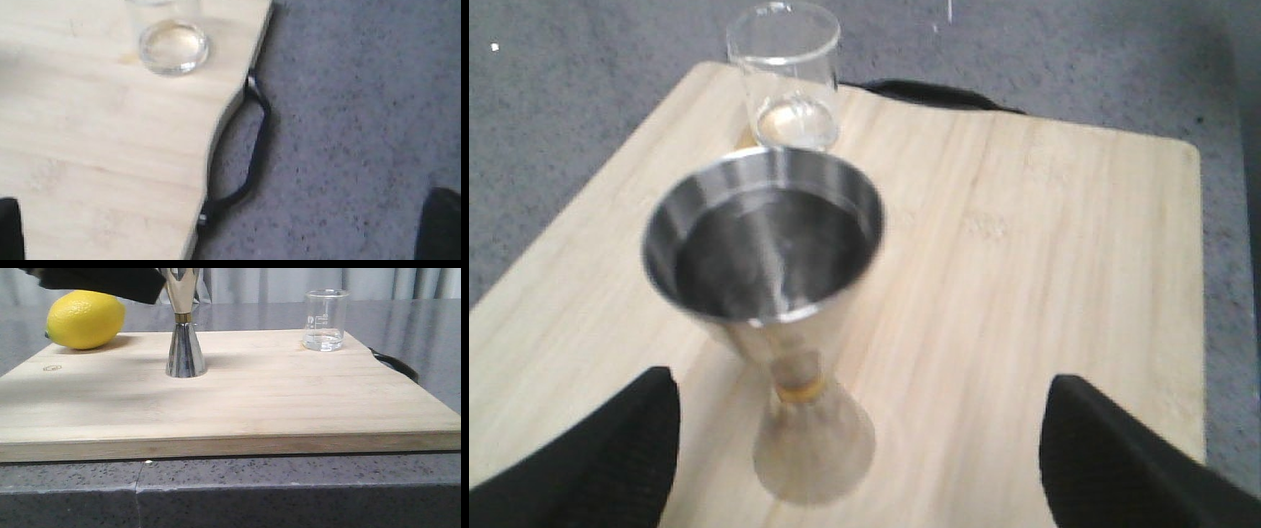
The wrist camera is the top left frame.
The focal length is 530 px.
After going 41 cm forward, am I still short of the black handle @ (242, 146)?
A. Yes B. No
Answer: B. No
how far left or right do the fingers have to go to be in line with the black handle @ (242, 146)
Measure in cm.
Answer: 1.1 cm right.
